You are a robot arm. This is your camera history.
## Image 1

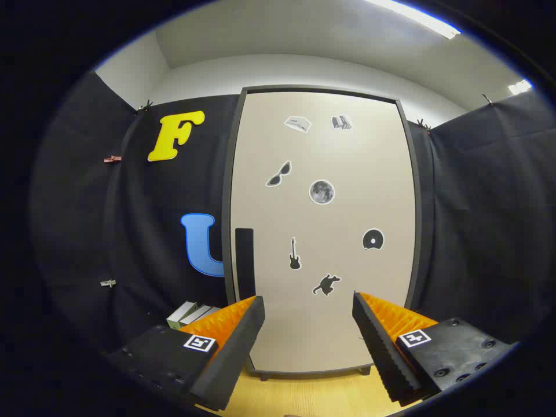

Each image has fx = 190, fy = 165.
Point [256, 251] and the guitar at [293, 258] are 7cm apart.
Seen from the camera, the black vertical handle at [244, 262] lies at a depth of 33cm.
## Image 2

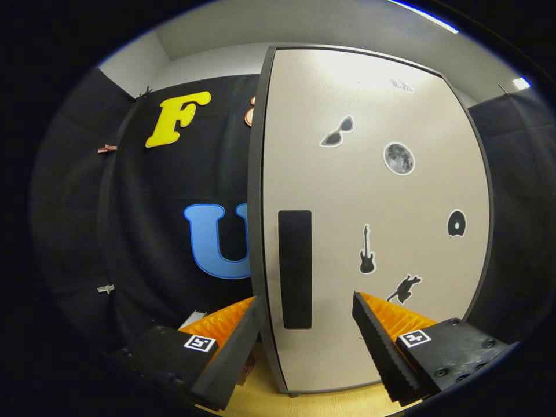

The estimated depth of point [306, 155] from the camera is 21cm.
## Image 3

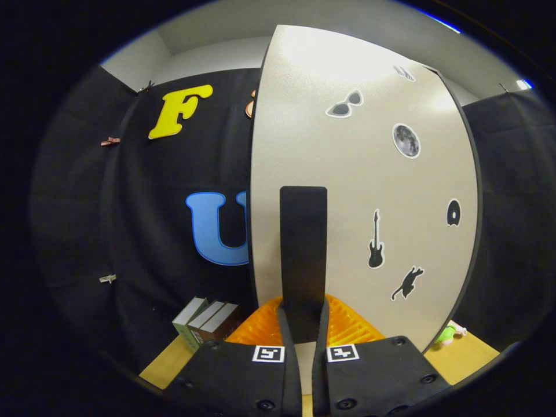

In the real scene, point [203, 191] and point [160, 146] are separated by 37cm, point to point.
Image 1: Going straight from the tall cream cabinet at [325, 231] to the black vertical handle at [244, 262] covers 16cm.
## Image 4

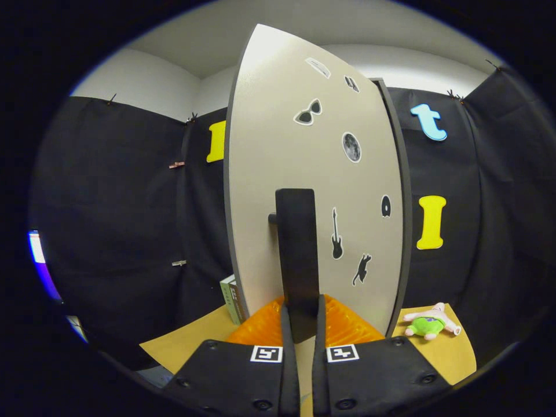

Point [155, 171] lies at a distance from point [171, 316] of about 99cm.
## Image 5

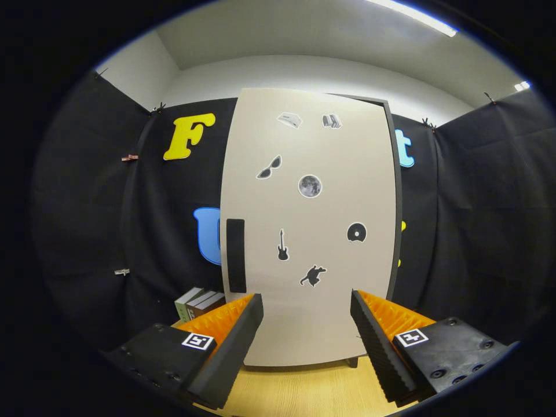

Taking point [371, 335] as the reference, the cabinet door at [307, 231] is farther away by 25cm.
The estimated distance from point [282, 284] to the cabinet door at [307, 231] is 12cm.
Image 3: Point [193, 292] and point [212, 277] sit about 13cm from each other.
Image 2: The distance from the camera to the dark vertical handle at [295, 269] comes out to 20cm.
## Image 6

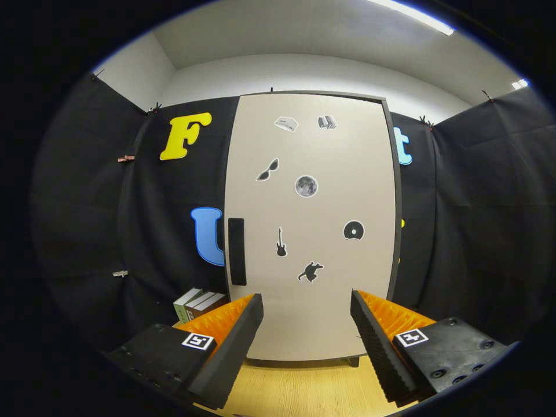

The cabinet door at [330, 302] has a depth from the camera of 35cm.
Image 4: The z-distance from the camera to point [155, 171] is 98cm.
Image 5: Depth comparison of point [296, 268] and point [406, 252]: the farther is point [406, 252].
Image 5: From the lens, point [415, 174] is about 95cm away.
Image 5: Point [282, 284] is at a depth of 32cm.
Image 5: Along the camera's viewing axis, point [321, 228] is 33cm out.
